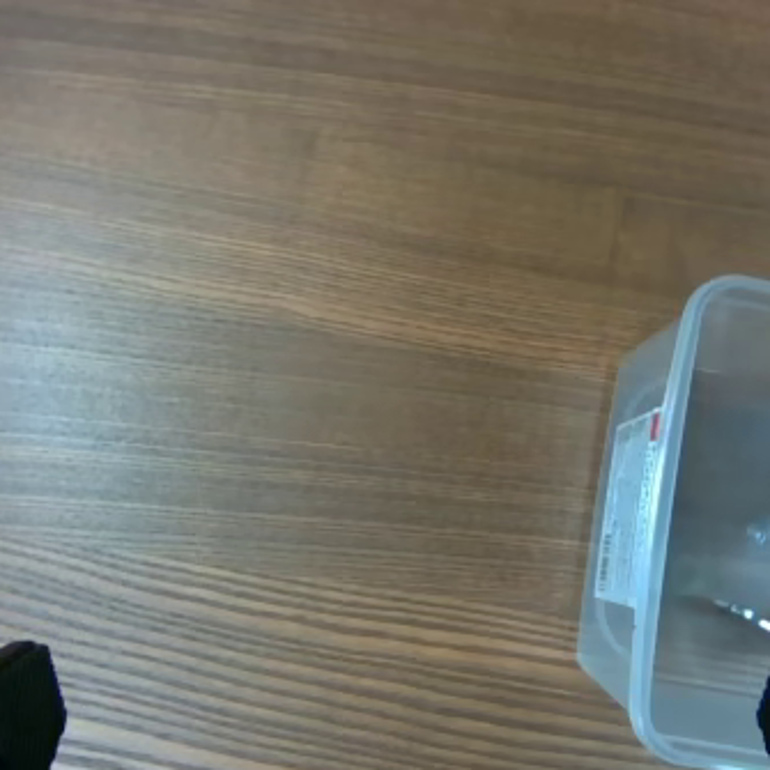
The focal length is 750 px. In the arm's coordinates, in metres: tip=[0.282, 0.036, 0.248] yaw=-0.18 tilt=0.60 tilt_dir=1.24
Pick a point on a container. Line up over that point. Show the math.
Container: at (734, 382)
Going straight down, the gripper lands at: (357, 558)
Error right in the picture ≈ 0.193 m
Error up in the picture ≈ 0.091 m
Picture right, in the arm's axes = (cos(yaw), sin(yaw)) = (cos(-0.18), sin(-0.18)) = (0.984, -0.179)
Picture up, in the arm's axes = (-sin(yaw), cos(yaw)) = (0.179, 0.984)
Move = error right × picture right + error up × picture up = 0.193 × (0.984, -0.179) + 0.091 × (0.179, 0.984) = (0.206, 0.055) m
Goal = tip + move = (0.282, 0.036) + (0.206, 0.055) = (0.488, 0.091) m
Length of the move = √(0.206² + 0.055²) = 0.213 m
Lined up to begin with (within 0.02 m)? 0.213 ≥ 0.02, so no
